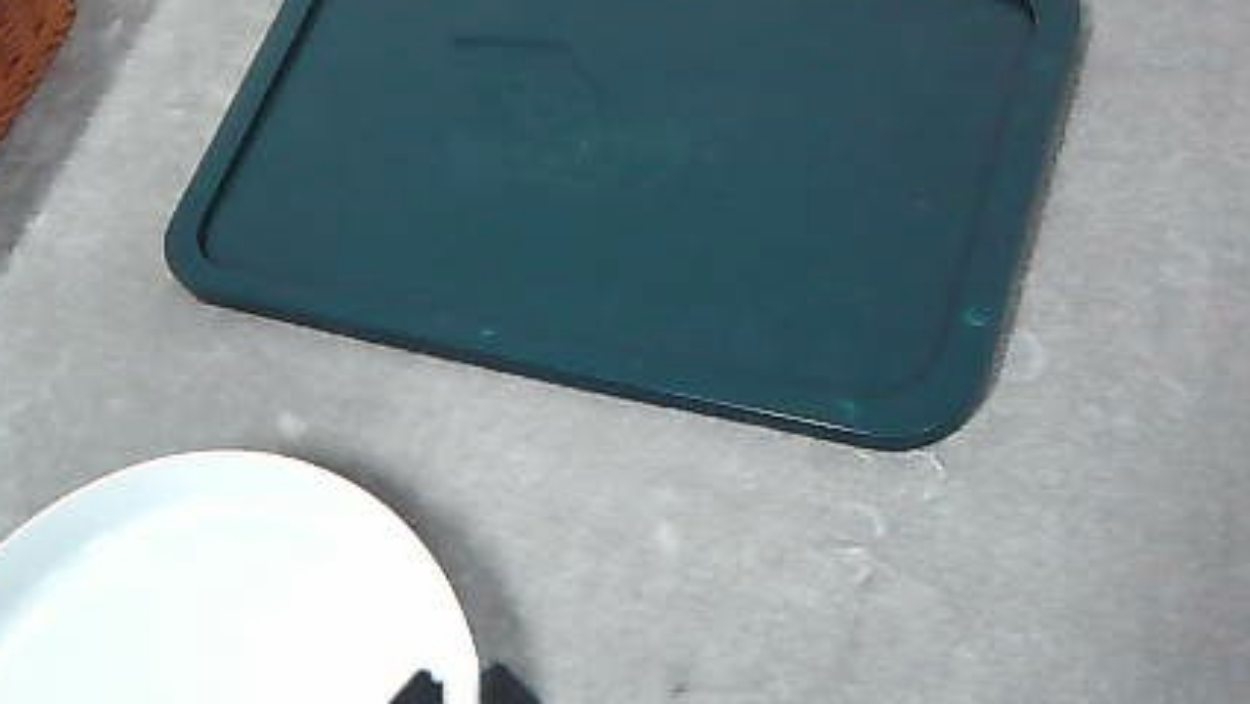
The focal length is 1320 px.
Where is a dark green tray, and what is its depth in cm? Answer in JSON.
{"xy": [714, 180], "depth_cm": 39.8}
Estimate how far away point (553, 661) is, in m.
0.35
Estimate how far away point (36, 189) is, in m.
0.49
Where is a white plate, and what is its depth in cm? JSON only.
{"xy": [154, 664], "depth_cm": 38.0}
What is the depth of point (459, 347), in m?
0.40
